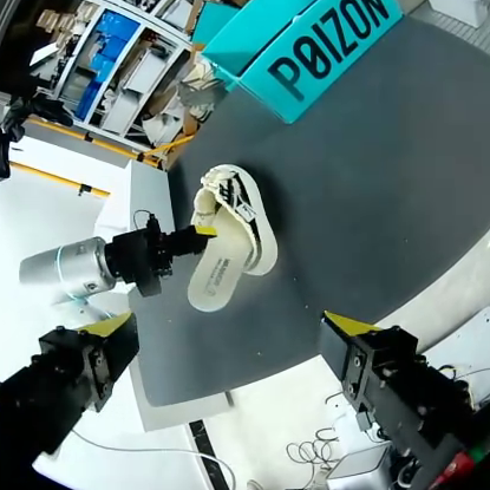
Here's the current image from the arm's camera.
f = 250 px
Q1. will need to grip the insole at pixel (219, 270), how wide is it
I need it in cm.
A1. approx. 7.0 centimetres

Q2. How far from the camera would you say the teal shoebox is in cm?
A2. approx. 31.0 centimetres

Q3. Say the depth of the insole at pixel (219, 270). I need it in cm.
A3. approx. 38.2 centimetres

